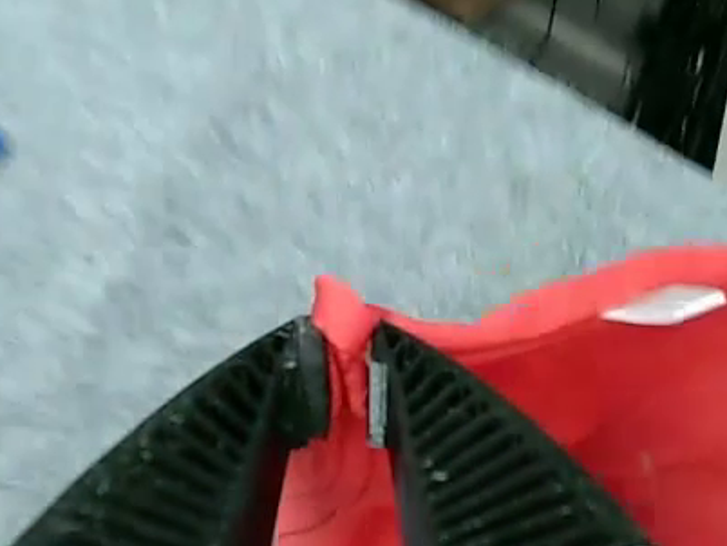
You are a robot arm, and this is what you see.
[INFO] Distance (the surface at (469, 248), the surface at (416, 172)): 2 inches
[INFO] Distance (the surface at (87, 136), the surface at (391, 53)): 7 inches
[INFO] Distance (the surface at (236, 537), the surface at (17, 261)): 13 inches
